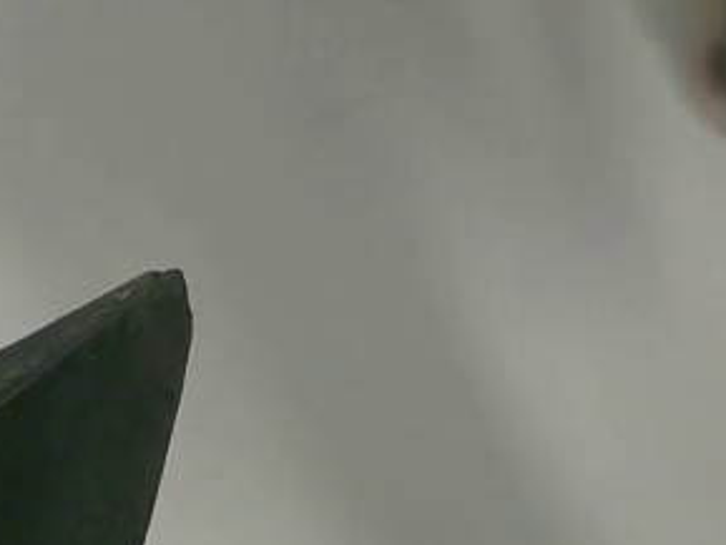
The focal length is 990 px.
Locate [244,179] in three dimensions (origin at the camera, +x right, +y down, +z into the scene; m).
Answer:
(-0.031, -0.026, 0.269)

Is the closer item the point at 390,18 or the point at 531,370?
the point at 390,18

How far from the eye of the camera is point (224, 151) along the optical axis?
26.7 cm

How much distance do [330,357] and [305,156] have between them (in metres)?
0.06

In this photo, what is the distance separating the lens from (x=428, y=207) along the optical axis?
0.851 feet

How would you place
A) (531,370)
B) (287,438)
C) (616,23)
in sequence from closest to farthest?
(616,23) → (531,370) → (287,438)

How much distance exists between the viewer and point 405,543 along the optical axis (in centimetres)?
29.3

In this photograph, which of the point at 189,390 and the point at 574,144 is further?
the point at 189,390

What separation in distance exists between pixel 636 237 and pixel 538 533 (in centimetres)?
9.1

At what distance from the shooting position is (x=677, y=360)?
0.841 ft

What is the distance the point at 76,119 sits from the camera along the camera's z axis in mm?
274

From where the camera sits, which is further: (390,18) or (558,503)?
(558,503)

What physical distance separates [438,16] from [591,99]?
4.4 cm

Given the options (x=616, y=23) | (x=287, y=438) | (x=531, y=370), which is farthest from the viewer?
(x=287, y=438)

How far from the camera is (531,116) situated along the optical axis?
24.6cm

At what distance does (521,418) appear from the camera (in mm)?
271

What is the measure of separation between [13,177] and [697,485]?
0.676 ft

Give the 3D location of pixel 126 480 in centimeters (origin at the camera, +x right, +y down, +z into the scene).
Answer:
(-3.0, 2.6, 13.2)

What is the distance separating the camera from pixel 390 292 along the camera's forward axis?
0.882 feet

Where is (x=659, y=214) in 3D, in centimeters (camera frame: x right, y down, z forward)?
(7.5, -1.5, 24.6)

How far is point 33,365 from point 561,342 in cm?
17.5

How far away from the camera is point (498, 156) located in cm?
25.1
